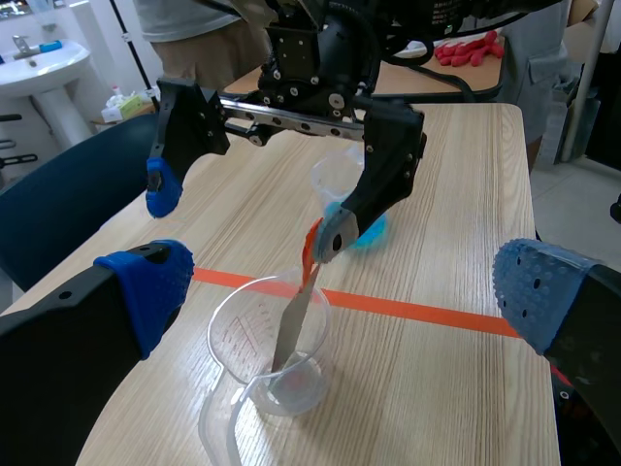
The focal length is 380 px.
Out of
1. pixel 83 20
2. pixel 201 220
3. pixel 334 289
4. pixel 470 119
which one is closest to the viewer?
pixel 334 289

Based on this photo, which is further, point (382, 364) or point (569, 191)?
point (569, 191)

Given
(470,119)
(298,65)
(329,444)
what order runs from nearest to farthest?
(298,65), (329,444), (470,119)

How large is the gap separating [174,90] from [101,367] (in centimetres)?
20.8

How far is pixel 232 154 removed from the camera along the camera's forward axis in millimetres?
714

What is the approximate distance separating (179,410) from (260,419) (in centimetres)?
7.6

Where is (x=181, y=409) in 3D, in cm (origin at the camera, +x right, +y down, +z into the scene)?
(-11.6, 14.9, 33.5)

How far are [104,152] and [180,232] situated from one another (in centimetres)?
28.9

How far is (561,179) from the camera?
1.720m

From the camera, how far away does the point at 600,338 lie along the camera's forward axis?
0.241 feet

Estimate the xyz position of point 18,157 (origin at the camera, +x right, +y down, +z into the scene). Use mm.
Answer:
(-1684, -473, 2160)

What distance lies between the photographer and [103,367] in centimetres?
8.2

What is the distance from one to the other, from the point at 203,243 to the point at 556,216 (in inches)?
60.67

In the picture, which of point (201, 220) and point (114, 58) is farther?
point (114, 58)

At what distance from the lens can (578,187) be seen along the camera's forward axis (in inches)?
65.10

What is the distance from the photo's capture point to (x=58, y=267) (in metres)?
0.524

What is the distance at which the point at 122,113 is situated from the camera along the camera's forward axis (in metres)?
2.035

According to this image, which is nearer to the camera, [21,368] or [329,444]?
[21,368]

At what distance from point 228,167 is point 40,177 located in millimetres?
301

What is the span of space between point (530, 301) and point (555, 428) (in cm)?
25.5

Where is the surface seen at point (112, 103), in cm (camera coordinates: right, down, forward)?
(-110.0, -75.0, 207.0)

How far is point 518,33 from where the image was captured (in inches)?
38.76

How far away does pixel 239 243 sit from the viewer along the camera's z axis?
0.506m
